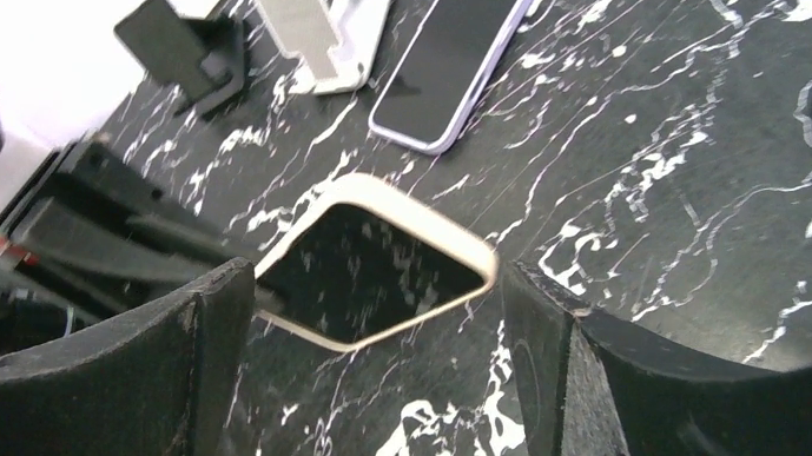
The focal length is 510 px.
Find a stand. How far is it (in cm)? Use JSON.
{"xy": [327, 33], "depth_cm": 38.9}
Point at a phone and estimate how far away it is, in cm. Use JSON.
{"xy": [437, 80], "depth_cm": 36.2}
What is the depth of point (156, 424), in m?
0.089
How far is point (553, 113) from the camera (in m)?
0.318
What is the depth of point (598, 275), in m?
0.269
